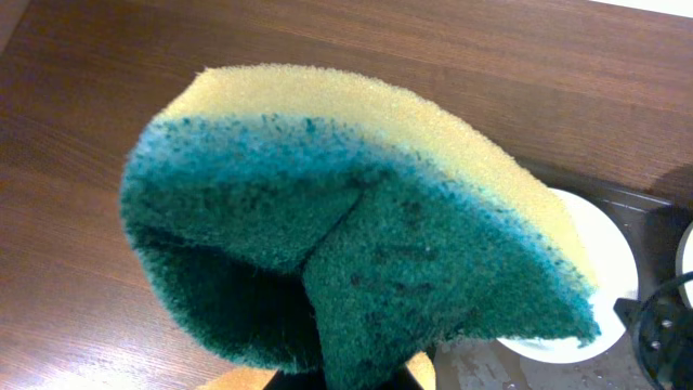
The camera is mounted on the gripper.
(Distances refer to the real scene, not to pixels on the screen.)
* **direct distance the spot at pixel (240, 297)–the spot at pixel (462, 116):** 44 cm
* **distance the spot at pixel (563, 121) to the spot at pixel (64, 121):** 66 cm
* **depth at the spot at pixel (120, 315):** 41 cm
